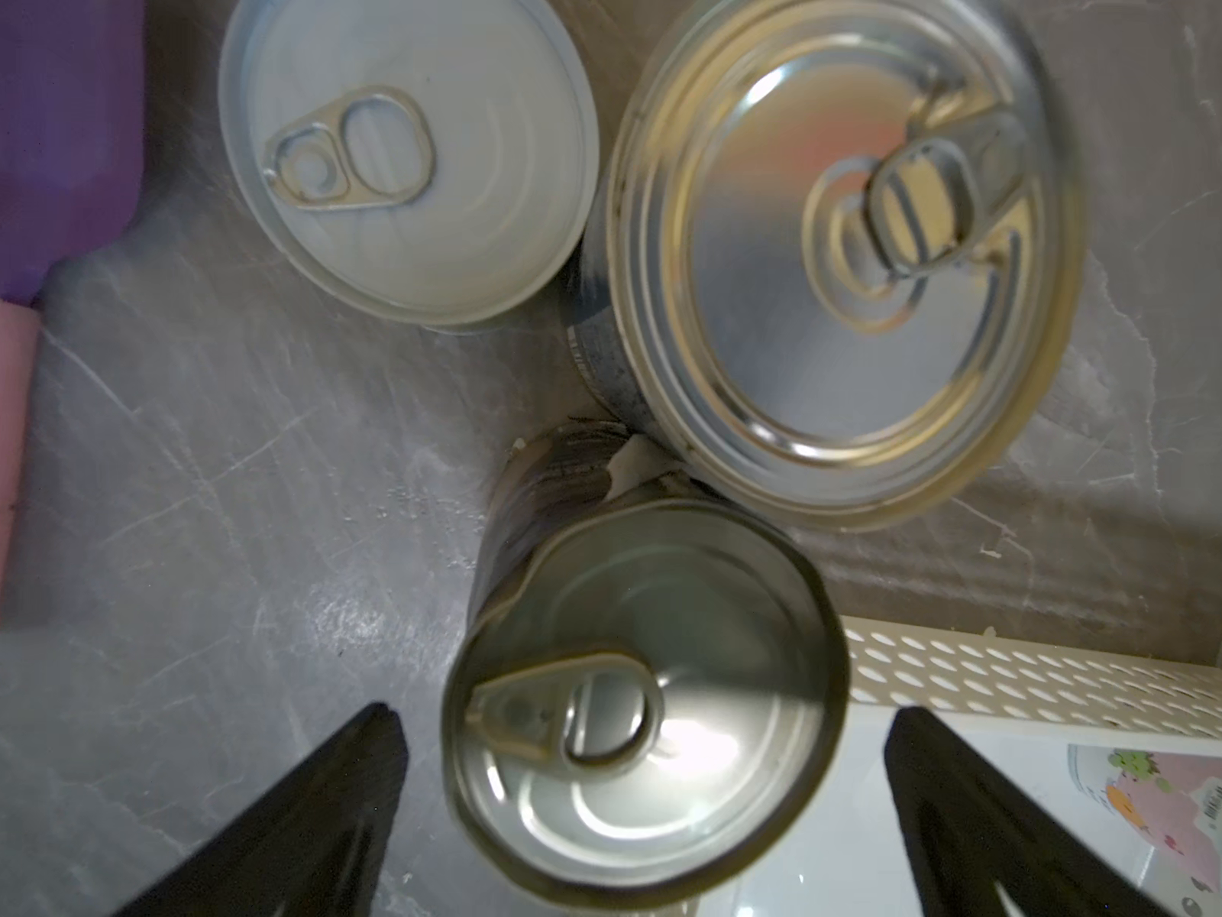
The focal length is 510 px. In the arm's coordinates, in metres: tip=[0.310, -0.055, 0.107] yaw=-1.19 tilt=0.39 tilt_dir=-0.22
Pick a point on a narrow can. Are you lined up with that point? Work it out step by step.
Narrow can: at (654, 635)
Going straight down, the gripper lands at: (637, 734)
Error right in the picture ≈ 0.002 m
Error up in the picture ≈ 0.021 m
Picture right, in the arm's axes = (cos(yaw), sin(yaw)) = (cos(-1.19), sin(-1.19)) = (0.372, -0.928)
Picture up, in the arm's axes = (-sin(yaw), cos(yaw)) = (0.928, 0.372)
Move = error right × picture right + error up × picture up = 0.002 × (0.372, -0.928) + 0.021 × (0.928, 0.372) = (0.020, 0.006) m
New position = tip + move = (0.310, -0.055) + (0.020, 0.006) = (0.330, -0.049) m
Distance to move = √(0.020² + 0.006²) = 0.021 m
Lined up (within 0.02 m)? 0.021 ≥ 0.02, so no
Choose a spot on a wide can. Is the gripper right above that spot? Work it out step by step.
Wide can: at (842, 270)
Going straight down, the gripper lands at: (637, 734)
Error right in the picture ≈ 0.035 m
Error up in the picture ≈ 0.079 m
Picture right, in the arm's axes = (cos(yaw), sin(yaw)) = (cos(-1.19), sin(-1.19)) = (0.372, -0.928)
Picture up, in the arm's axes = (-sin(yaw), cos(yaw)) = (0.928, 0.372)
Move = error right × picture right + error up × picture up = 0.035 × (0.372, -0.928) + 0.079 × (0.928, 0.372) = (0.086, -0.003) m
New position = tip + move = (0.310, -0.055) + (0.086, -0.003) = (0.396, -0.058) m
Distance to move = √(0.086² + (-0.003)²) = 0.086 m
Lined up (within 0.02 m)? 0.086 ≥ 0.02, so no
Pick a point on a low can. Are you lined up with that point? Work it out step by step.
Low can: at (408, 159)
Going straight down, the gripper lands at: (637, 734)
Error right in the picture ≈ -0.041 m
Error up in the picture ≈ 0.106 m
Picture right, in the arm's axes = (cos(yaw), sin(yaw)) = (cos(-1.19), sin(-1.19)) = (0.372, -0.928)
Picture up, in the arm's axes = (-sin(yaw), cos(yaw)) = (0.928, 0.372)
Move = error right × picture right + error up × picture up = -0.041 × (0.372, -0.928) + 0.106 × (0.928, 0.372) = (0.083, 0.077) m
New position = tip + move = (0.310, -0.055) + (0.083, 0.077) = (0.393, 0.022) m
Distance to move = √(0.083² + 0.077²) = 0.113 m
Lined up (within 0.02 m)? 0.113 ≥ 0.02, so no
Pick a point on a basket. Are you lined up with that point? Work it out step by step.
Basket: at (1010, 673)
Going straight down, the gripper lands at: (637, 734)
Error right in the picture ≈ 0.153 m
Error up in the picture ≈ -0.042 m (as if seen from straight overhead; perspective puts the point's pixel above the landing spot)
Picture right, in the arm's axes = (cos(yaw), sin(yaw)) = (cos(-1.19), sin(-1.19)) = (0.372, -0.928)
Picture up, in the arm's axes = (-sin(yaw), cos(yaw)) = (0.928, 0.372)
Move = error right × picture right + error up × picture up = 0.153 × (0.372, -0.928) + (-0.042) × (0.928, 0.372) = (0.018, -0.158) m
New position = tip + move = (0.310, -0.055) + (0.018, -0.158) = (0.328, -0.213) m
Distance to move = √(0.018² + (-0.158)²) = 0.159 m
Lined up (within 0.02 m)? 0.159 ≥ 0.02, so no
